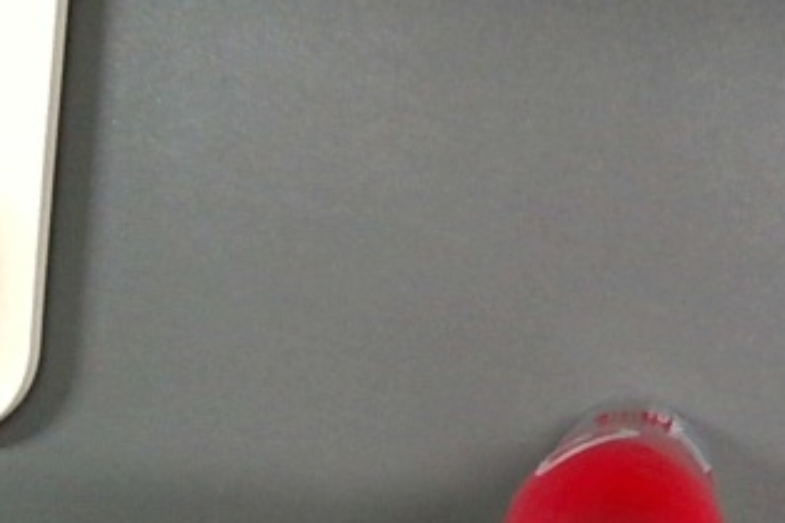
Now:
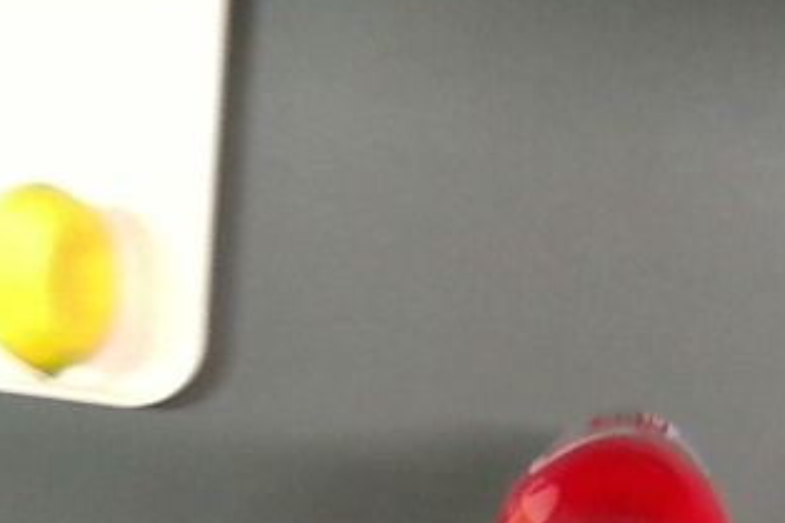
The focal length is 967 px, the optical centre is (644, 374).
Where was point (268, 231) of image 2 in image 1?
[131, 198]
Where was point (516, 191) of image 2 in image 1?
[472, 142]
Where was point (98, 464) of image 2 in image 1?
out of view
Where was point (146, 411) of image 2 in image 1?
out of view
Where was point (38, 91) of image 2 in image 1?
out of view
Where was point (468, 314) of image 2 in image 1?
[405, 313]
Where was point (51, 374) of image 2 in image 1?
out of view
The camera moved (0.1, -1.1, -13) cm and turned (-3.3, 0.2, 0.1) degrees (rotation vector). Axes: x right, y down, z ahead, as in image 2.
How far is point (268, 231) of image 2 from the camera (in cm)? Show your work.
Same point in image 1: (131, 198)
Lens distortion: small
Corrected for the turn = (131, 198) rotated by (3.3, -0.2, -0.1) degrees = (120, 140)
Disparity in x = 120 - 268 = -148 px
Pixels from centre = 120 - 644 = -524 px
Depth = (focal length * move right - pixels from centre * move ahead) / disparity = (967 * 0.1 - (-524) * (-13)) / (-148) = (96.7 - 6812) / (-148) = -6715.3 / (-148) = 45.4 cm
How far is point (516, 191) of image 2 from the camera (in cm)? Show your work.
Same point in image 1: (472, 142)
Lens distortion: small
Corrected for the turn = (472, 142) rotated by (3.3, -0.2, -0.1) degrees = (465, 82)
Disparity in y = 82 - 191 = -109 px
Pixels from centre = 82 - 374 = -292 px
Depth = (focal length * move down - pixels from centre * move ahead) / disparity = (967 * (-1.1) - (-292) * (-13)) / (-109) = (-1063.7 - 3796) / (-109) = -4859.7 / (-109) = 44.6 cm
